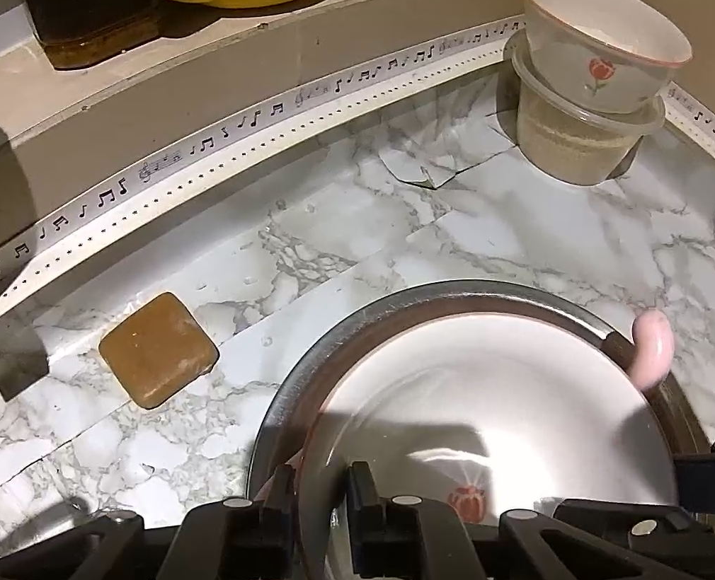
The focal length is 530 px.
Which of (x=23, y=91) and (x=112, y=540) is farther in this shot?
(x=23, y=91)

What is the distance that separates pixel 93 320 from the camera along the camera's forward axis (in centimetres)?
26.8

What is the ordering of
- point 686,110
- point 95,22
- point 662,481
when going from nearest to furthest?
1. point 662,481
2. point 95,22
3. point 686,110

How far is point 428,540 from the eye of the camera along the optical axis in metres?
0.084

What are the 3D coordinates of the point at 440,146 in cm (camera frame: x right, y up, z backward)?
(6.1, 10.5, -37.1)

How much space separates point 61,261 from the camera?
23.0 cm

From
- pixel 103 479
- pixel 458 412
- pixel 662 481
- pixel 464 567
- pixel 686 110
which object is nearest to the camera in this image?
pixel 464 567

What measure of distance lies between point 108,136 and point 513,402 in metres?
0.206

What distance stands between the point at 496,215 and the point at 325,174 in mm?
114

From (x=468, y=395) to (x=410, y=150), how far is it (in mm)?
236

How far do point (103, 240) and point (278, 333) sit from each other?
104 mm

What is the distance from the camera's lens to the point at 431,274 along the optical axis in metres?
0.305

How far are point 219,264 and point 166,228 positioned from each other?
43mm

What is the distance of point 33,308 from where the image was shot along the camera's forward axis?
0.768 feet

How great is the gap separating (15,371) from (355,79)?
260 millimetres

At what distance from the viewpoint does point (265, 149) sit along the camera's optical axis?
0.279 metres

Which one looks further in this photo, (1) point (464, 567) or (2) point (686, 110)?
(2) point (686, 110)

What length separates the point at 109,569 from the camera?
0.065m

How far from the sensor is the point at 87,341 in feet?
0.871

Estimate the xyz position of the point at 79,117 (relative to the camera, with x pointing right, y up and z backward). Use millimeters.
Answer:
(-120, 80, -202)

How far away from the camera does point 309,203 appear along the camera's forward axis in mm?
329

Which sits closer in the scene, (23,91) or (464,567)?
(464,567)

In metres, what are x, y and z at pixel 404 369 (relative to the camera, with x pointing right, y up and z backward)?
(0.014, -0.023, -0.155)
